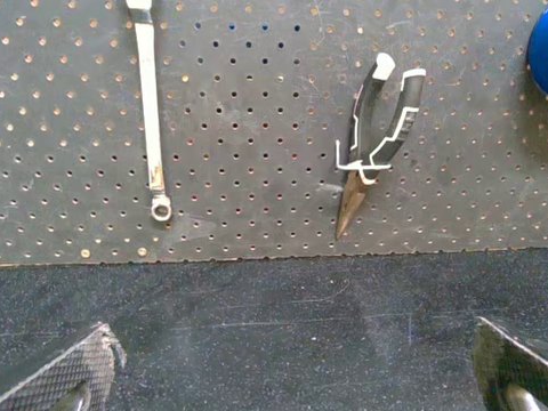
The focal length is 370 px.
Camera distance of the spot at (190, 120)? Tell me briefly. 31.4 cm.
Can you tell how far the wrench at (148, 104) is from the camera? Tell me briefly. About 29.6 cm from the camera.
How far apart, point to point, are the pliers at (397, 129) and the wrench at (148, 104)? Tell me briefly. Around 19.6 cm.
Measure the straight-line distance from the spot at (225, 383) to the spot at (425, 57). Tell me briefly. It's about 30.2 cm.
